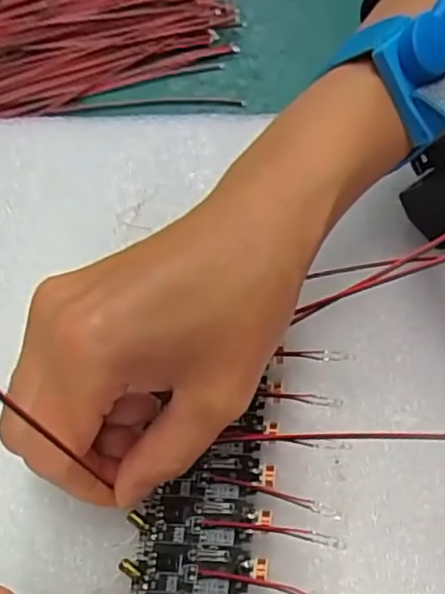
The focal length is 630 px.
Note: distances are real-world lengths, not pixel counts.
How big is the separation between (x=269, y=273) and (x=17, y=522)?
11.8cm

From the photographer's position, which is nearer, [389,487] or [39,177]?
[389,487]

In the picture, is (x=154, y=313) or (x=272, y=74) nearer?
(x=154, y=313)

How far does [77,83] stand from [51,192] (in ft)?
0.256

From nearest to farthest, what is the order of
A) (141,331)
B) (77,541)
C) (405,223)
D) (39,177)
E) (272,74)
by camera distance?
(141,331) < (77,541) < (405,223) < (39,177) < (272,74)

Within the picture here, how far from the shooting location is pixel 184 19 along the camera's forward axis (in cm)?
36.0

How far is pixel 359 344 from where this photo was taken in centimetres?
23.8

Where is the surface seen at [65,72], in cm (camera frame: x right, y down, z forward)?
(-7.3, -10.2, 34.6)

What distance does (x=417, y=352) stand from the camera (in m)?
0.232

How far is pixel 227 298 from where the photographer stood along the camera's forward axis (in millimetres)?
176

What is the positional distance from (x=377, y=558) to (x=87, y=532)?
9.5 centimetres

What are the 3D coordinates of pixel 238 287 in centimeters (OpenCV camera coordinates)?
(0.5, -0.1, 17.7)

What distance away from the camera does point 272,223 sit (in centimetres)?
18.6

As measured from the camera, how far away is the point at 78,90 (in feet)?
1.132

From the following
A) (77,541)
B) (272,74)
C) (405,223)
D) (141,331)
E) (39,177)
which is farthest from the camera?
(272,74)

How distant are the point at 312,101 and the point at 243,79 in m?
0.137

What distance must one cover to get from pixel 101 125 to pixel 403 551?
22.7 centimetres

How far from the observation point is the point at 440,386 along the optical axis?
22.4 centimetres

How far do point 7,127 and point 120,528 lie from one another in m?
0.195

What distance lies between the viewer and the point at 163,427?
184 millimetres

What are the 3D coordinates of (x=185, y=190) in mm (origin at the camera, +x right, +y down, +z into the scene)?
(-14, -42, 289)

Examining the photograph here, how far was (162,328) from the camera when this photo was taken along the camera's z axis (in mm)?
167
